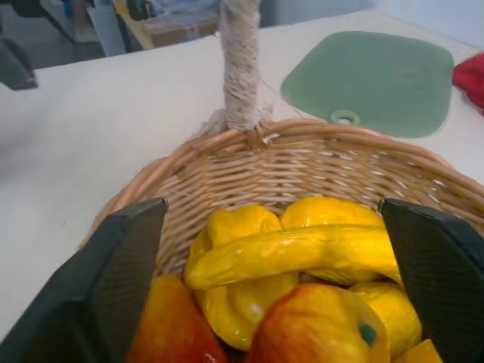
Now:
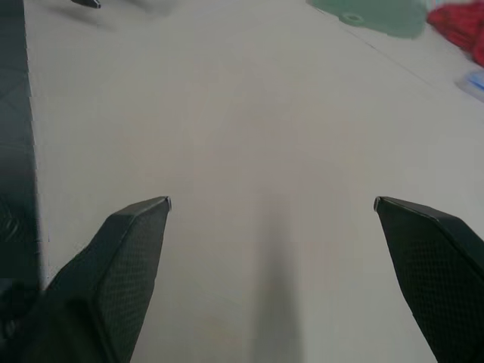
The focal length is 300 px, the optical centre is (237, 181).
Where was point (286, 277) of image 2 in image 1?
out of view
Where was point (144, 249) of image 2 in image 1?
on the gripper
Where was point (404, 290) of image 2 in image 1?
on the gripper
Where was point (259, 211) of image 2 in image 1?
out of view
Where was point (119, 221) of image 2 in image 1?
on the gripper
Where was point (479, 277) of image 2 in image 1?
on the gripper
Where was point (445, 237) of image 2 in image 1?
on the gripper
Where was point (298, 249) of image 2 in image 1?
out of view
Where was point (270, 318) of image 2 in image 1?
out of view
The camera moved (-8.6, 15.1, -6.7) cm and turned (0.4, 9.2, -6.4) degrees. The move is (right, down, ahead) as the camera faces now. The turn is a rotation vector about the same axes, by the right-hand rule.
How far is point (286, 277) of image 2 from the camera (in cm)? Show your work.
In image 1: out of view, so can't triangulate
Depth by eye ≈ 15.8 cm
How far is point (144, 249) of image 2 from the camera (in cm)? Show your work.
In image 1: it moves with the camera, so can't triangulate
Depth by eye ≈ 7.7 cm
